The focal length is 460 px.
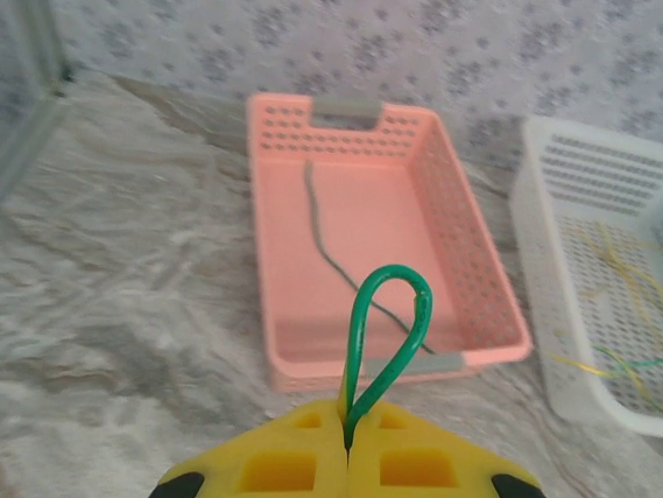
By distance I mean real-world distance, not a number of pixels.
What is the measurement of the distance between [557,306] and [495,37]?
300mm

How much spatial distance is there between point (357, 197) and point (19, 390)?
1.170ft

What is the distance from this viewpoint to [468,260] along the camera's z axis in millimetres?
438

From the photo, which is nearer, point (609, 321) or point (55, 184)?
point (55, 184)

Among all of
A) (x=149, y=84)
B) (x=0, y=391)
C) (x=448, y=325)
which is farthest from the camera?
(x=149, y=84)

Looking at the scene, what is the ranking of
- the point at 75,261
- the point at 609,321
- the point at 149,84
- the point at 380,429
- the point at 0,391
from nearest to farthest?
1. the point at 380,429
2. the point at 0,391
3. the point at 75,261
4. the point at 609,321
5. the point at 149,84

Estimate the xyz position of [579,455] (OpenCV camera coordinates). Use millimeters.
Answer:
(224, 186, 401)

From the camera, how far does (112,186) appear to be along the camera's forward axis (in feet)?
1.518

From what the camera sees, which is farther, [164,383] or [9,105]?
[9,105]

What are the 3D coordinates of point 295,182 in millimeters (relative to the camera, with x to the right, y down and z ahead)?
(-40, -74, 512)

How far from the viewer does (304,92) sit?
1.888 ft

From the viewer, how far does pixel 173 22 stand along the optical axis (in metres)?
0.519

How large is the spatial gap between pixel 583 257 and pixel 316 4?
421mm

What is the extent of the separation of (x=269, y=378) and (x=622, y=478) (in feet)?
1.076

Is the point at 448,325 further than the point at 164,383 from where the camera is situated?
Yes

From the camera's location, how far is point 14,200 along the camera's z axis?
430mm

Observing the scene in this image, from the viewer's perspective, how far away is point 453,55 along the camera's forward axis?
0.518 meters

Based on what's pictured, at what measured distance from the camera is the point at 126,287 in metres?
0.404

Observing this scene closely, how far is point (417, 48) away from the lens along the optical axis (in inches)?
20.30

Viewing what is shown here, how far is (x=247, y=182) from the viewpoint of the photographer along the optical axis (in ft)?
1.651

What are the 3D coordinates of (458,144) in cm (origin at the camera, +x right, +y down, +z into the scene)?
(17.1, -14.1, 61.4)

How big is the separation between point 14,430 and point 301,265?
25.9 centimetres

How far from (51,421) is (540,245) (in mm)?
444
